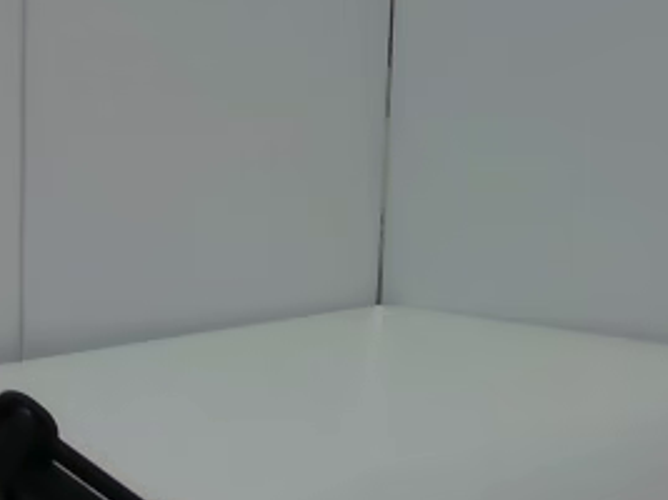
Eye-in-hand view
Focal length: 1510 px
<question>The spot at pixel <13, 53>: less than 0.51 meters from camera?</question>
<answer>Nope.</answer>
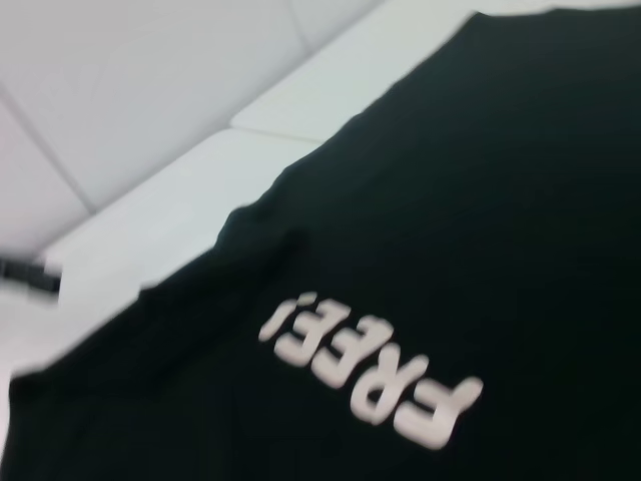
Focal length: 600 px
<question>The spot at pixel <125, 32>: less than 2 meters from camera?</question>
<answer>Yep.</answer>
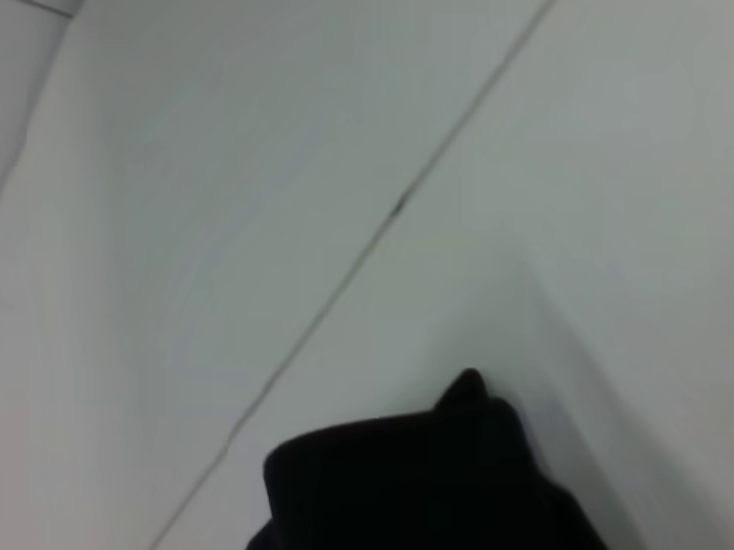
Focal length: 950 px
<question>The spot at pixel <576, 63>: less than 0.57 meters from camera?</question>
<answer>Yep.</answer>
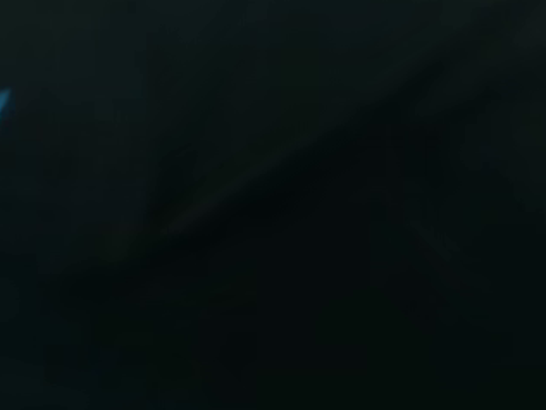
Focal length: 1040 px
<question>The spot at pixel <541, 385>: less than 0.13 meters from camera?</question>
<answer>Nope.</answer>
